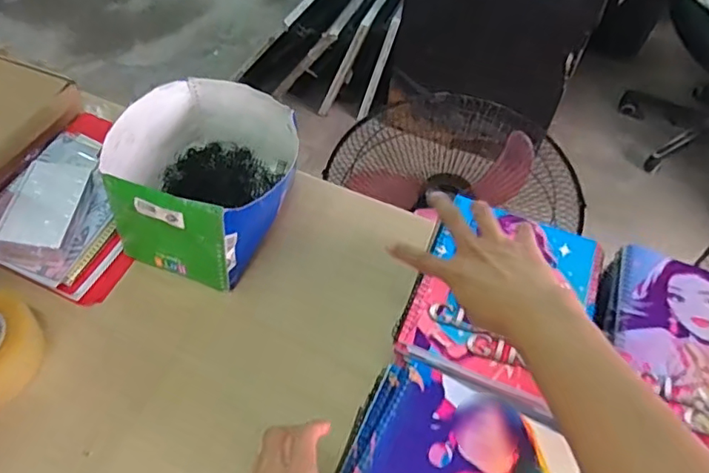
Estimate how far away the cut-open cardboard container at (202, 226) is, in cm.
73.9
